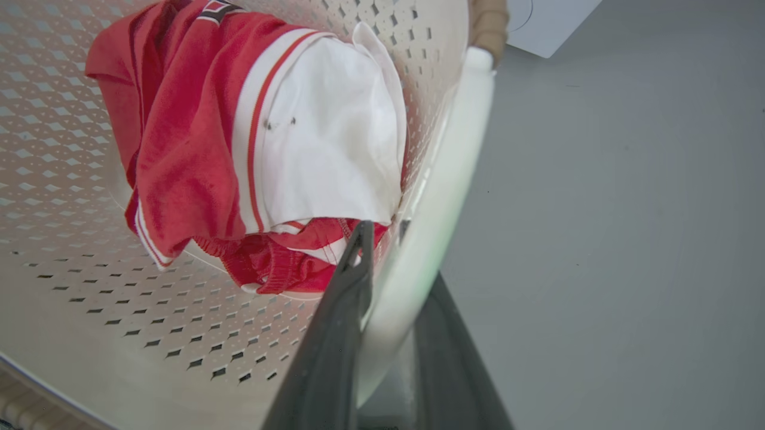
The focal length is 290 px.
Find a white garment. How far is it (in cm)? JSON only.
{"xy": [330, 163], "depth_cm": 18.3}
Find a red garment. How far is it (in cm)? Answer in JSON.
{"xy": [189, 61], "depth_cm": 18.3}
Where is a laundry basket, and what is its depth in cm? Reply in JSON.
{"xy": [139, 345], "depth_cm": 16.6}
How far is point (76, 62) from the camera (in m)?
0.22
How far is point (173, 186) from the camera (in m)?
0.18
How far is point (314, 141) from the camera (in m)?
0.18
